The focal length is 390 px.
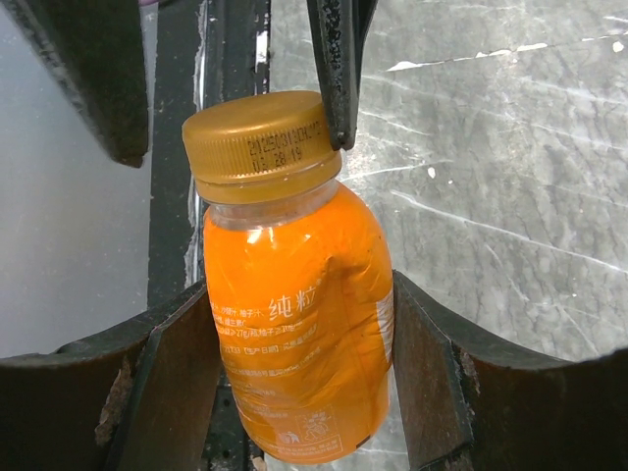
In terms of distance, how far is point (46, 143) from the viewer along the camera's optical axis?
41.0 cm

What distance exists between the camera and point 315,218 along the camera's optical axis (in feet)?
0.32

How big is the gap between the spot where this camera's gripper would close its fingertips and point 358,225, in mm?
52

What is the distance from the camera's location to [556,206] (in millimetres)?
255

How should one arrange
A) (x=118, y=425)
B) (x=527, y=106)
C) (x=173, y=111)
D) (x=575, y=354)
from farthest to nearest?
(x=173, y=111) > (x=527, y=106) > (x=575, y=354) > (x=118, y=425)

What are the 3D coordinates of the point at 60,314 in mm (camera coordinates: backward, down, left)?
(-382, 81, 262)

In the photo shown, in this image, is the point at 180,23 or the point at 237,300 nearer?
the point at 237,300

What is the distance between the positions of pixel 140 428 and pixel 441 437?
58mm

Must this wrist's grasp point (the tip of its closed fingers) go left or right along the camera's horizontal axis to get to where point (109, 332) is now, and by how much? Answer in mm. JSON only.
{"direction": "left", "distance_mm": 44}

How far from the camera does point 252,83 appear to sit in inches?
13.27

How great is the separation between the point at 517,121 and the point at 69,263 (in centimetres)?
42.2

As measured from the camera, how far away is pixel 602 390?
36 mm

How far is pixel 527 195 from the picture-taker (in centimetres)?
26.1

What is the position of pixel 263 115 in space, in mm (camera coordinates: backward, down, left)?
(-90, -28, 14)

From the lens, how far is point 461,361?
0.07 metres

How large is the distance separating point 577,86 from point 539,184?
0.07 meters

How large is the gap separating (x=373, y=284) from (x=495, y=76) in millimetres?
237

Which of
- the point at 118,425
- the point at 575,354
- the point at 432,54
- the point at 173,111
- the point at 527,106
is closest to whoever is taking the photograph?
the point at 118,425

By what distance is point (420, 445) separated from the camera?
0.293ft

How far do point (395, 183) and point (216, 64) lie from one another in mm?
200

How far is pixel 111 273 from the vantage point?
1.199 feet

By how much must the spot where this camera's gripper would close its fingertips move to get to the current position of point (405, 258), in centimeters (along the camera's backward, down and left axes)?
(-13.4, 0.0, -6.7)

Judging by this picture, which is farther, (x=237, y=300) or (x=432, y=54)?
(x=432, y=54)

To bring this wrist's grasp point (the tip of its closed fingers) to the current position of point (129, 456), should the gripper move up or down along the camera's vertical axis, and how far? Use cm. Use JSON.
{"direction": "down", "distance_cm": 2.5}

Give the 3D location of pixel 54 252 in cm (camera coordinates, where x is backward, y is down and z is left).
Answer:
(-39.2, 2.0, 27.5)

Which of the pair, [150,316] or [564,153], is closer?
[150,316]

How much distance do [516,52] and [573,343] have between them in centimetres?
20.3
